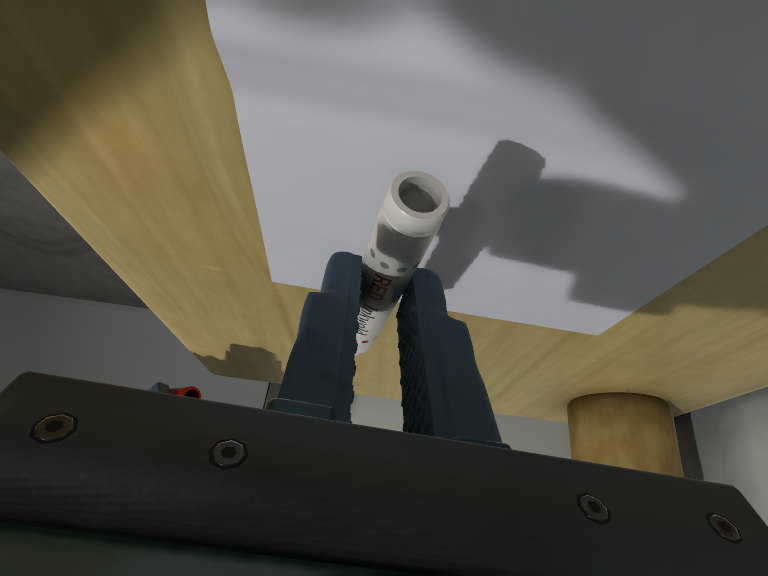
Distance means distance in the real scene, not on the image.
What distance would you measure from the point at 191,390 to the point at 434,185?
0.29 m

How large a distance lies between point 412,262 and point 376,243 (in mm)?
11

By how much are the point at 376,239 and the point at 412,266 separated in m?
0.01

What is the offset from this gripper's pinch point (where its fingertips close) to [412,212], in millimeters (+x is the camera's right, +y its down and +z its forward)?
(8, -17, -46)

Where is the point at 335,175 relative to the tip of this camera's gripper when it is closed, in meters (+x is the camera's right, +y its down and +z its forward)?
(-0.019, -0.045, 0.029)

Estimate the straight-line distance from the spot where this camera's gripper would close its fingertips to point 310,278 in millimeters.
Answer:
120

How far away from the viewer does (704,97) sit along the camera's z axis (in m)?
0.13

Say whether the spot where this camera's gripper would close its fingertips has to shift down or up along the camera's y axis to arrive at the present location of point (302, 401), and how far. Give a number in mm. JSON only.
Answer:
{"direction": "down", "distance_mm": 22}

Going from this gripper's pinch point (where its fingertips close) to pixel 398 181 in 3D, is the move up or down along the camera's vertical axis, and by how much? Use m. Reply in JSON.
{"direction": "up", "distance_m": 0.026}

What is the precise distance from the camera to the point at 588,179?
16.8 centimetres

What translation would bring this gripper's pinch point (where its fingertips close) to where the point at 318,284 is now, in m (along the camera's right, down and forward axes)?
(-0.039, -0.001, 0.118)

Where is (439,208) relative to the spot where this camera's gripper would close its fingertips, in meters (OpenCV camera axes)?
(0.015, -0.019, -0.043)

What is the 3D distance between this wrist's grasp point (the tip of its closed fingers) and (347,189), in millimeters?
56

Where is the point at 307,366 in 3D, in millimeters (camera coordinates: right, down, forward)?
(-16, 16, 93)

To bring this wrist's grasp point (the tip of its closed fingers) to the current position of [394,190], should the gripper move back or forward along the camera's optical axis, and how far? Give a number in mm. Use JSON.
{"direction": "back", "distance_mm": 44}

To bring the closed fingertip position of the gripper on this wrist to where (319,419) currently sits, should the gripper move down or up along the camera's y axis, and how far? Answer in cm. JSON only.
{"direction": "down", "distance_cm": 2.0}

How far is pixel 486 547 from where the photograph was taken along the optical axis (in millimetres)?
54

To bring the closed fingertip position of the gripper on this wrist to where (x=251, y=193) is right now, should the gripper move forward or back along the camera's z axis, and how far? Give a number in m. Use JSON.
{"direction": "forward", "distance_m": 0.048}

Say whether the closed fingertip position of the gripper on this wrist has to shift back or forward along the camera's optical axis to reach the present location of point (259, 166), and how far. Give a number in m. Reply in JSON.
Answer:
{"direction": "forward", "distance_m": 0.030}

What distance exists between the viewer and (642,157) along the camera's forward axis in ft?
0.51
